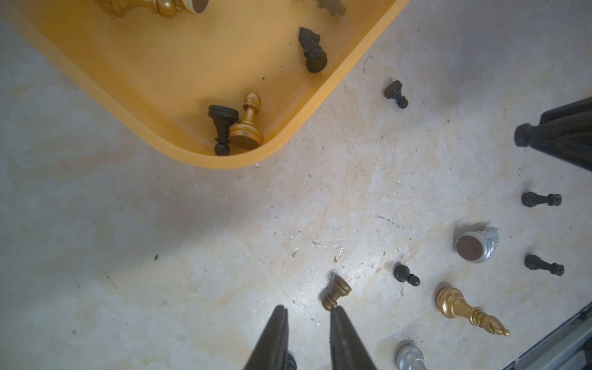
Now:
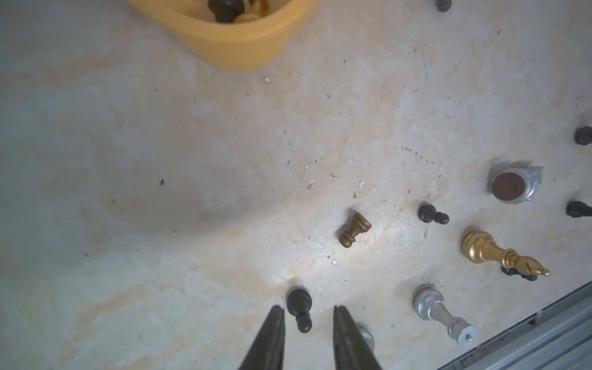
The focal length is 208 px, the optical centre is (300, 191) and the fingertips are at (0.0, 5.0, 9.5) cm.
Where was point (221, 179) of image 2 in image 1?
[212, 252]
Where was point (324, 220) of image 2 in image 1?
[307, 284]
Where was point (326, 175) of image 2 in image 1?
[309, 243]
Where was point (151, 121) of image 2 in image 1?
[151, 203]
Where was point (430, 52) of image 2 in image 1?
[394, 138]
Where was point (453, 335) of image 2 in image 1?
out of view
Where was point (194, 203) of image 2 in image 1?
[185, 275]
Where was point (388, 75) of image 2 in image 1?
[360, 156]
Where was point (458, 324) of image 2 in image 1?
out of view
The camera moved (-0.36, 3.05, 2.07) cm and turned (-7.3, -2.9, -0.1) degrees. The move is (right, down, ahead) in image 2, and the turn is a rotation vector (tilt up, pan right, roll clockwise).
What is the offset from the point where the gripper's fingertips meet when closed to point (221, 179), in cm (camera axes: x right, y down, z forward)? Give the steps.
Same point in image 1: (212, 252)
Lens distortion: small, but non-square pixels can throw off triangulation
Depth ≈ 14.8 cm
Right of the camera = (x - centre x) * depth / focal length = (221 - 300) * 14.8 / 208 = -5.6 cm
Down from the camera = (y - centre y) * depth / focal length = (179 - 191) * 14.8 / 208 = -0.9 cm
Offset = (right, down, depth) - fingertips = (-5.6, -0.9, 14.8) - (0.0, 5.0, 9.5) = (-5.6, -5.9, 5.3) cm
Between the fingers? no
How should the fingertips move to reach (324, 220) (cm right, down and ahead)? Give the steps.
Same point in image 1: (307, 284)
Lens distortion: small, but non-square pixels can throw off triangulation
Depth ≈ 16.7 cm
Right of the camera = (x - centre x) * depth / focal length = (324 - 300) * 16.7 / 208 = 1.9 cm
Down from the camera = (y - centre y) * depth / focal length = (220 - 191) * 16.7 / 208 = 2.3 cm
Offset = (right, down, depth) - fingertips = (1.9, 2.3, 16.7) - (0.0, 5.0, 9.5) = (1.9, -2.7, 7.2) cm
Between the fingers? no
